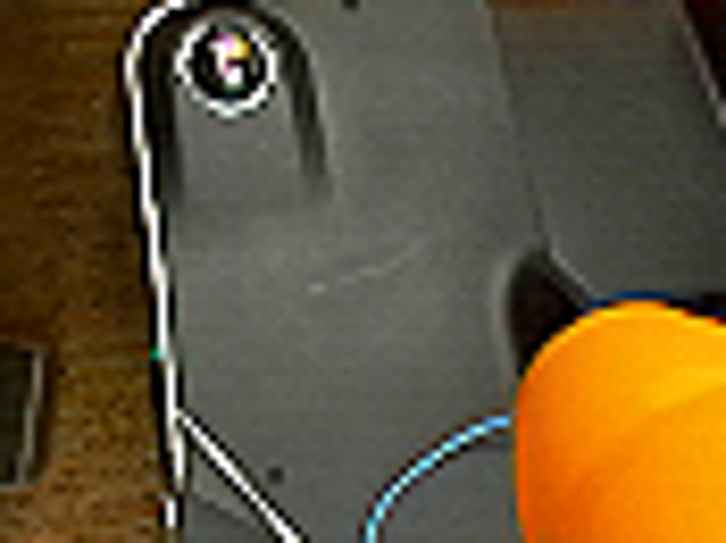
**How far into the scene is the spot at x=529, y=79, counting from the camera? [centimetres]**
53.3 centimetres

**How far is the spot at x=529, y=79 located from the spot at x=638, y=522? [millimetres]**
454 millimetres

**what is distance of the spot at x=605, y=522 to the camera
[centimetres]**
12.7 centimetres

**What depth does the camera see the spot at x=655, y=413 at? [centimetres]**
13.7 centimetres

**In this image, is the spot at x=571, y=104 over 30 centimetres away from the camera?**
yes

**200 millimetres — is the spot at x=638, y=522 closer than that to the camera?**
yes

